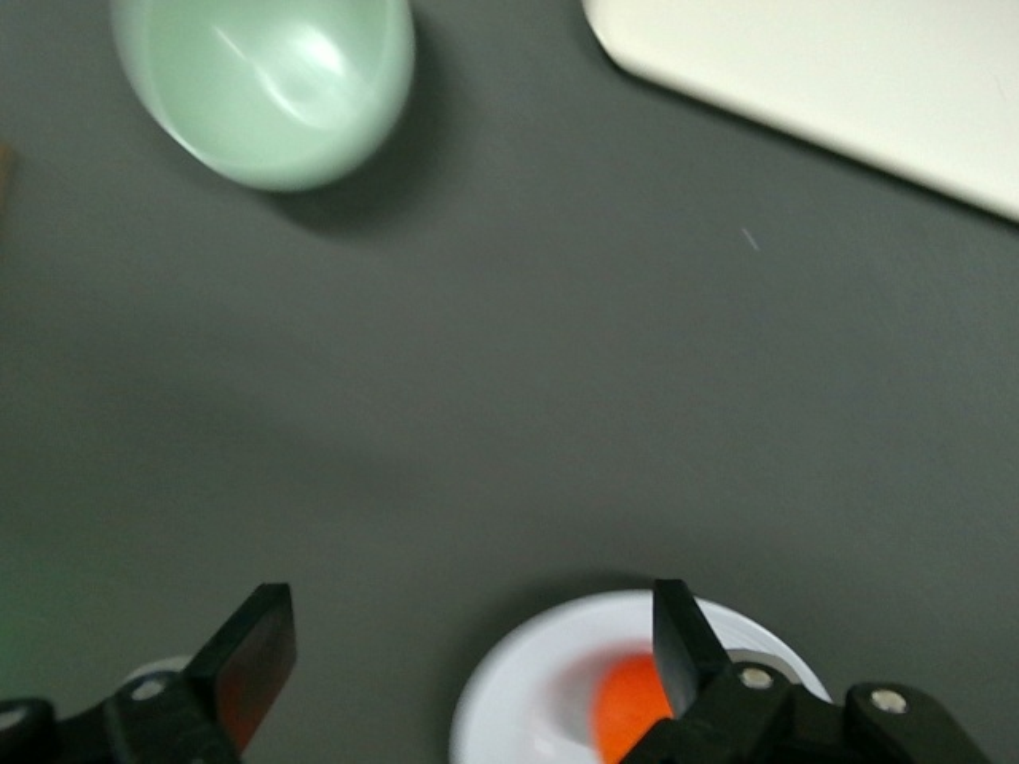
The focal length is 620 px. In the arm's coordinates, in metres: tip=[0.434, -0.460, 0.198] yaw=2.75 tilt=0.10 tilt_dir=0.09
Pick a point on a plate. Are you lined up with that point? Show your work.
Plate: at (524, 701)
Going straight down, the gripper lands at: (527, 448)
Offset right in the image ≈ -0.003 m
Offset up in the image ≈ -0.159 m
Image right, in the arm's axes = (cos(yaw), sin(yaw)) = (cos(2.75), sin(2.75)) = (-0.924, 0.382)
Image up, in the arm's axes = (-sin(yaw), cos(yaw)) = (-0.382, -0.924)
Move = offset right × image right + offset up × image up = -0.003 × (-0.924, 0.382) + (-0.159) × (-0.382, -0.924) = (0.064, 0.146) m
Goal = tip + move = (0.434, -0.460) + (0.064, 0.146) = (0.498, -0.314) m
Distance to move = √(0.064² + 0.146²) = 0.159 m
Lined up (within 0.02 m)? 0.159 ≥ 0.02, so no
